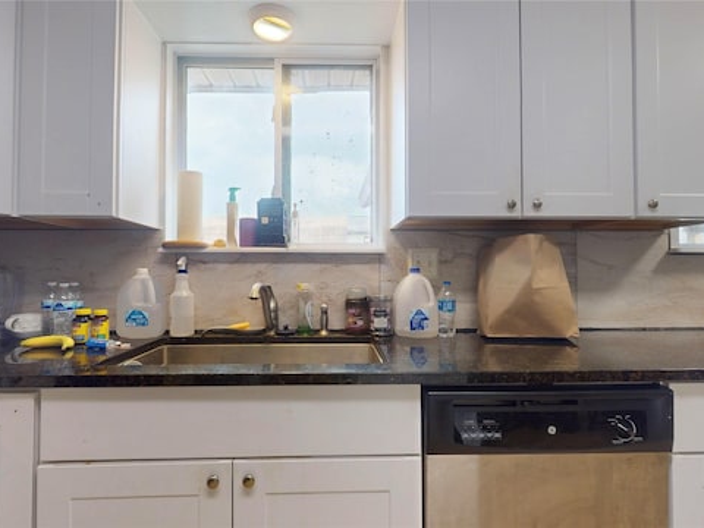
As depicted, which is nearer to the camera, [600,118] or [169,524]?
[169,524]

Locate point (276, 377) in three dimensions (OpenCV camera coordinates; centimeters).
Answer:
(-18, 28, 100)

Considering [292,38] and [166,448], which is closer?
[166,448]

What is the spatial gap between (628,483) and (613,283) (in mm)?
959

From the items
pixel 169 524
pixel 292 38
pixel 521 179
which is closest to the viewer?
pixel 169 524

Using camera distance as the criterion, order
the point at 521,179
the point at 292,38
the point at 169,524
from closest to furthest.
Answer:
the point at 169,524 < the point at 521,179 < the point at 292,38

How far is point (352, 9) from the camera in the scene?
1.50 metres

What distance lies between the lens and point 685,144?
1.43 m

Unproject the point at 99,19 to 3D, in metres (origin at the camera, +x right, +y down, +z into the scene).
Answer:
(-0.81, -0.78, 1.30)

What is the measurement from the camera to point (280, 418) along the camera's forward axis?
102 centimetres

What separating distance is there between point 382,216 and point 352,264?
0.79 feet

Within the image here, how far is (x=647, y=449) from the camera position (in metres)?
1.04

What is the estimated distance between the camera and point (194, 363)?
5.08ft

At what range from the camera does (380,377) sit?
3.32 ft

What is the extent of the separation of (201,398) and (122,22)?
1228 mm

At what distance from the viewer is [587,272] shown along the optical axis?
5.79 ft

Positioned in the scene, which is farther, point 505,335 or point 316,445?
point 505,335

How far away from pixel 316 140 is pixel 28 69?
1.03 metres

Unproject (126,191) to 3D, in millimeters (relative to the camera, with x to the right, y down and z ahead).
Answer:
(-764, -246, 1391)

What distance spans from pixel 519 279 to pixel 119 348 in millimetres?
1393

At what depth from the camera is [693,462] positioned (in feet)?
3.50

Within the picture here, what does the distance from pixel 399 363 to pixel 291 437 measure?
341 mm

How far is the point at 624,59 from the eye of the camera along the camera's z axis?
1.42 m
